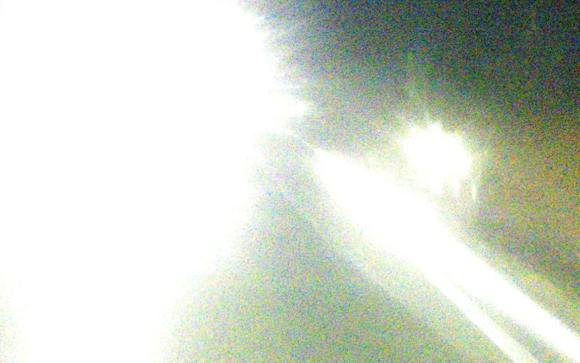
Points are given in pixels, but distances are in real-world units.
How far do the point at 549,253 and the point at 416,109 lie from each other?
8.83 meters

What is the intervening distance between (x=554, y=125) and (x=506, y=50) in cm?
2112

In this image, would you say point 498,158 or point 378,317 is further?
point 498,158

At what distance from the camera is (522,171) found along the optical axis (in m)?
26.6

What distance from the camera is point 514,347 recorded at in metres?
12.3

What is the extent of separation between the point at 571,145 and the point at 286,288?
36.8 ft

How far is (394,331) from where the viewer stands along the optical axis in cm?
1282

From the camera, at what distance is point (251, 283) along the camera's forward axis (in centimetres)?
1550

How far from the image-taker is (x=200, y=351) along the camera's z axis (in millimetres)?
11543

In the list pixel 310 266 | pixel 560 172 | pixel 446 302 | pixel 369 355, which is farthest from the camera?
pixel 560 172

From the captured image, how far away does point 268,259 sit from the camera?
17745 mm

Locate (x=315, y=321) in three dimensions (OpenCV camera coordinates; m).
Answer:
(0.17, 0.93, 13.57)

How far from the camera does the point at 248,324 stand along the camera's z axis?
1281 centimetres

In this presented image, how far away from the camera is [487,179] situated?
90.5 ft

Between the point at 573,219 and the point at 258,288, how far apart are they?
6.00 meters

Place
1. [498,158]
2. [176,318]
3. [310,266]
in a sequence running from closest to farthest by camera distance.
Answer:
[176,318], [310,266], [498,158]

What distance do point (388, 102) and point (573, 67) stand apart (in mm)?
10152

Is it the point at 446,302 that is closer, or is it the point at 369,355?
the point at 369,355

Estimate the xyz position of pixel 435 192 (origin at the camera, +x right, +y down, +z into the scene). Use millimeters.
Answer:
(1871, 133, 26147)

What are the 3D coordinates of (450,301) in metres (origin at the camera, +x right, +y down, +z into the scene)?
(1.14, 0.85, 14.49)

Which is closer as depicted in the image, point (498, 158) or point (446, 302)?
point (446, 302)

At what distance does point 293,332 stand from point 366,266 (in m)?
4.87

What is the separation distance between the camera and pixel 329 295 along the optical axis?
48.6ft
